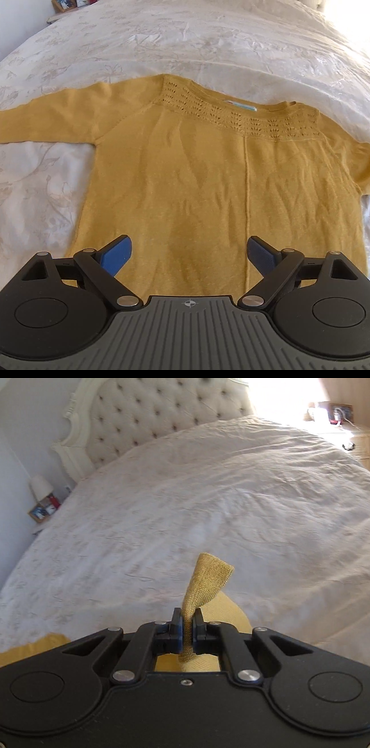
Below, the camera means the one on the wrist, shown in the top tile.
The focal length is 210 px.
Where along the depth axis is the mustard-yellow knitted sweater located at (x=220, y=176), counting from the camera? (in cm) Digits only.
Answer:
26.4
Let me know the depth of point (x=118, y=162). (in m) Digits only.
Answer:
0.273
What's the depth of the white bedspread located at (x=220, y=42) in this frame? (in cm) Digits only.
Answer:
47.9
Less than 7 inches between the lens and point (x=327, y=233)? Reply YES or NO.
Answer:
NO
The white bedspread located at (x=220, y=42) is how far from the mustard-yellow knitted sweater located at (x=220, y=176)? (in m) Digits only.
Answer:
0.435
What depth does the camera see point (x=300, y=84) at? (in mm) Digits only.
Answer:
388
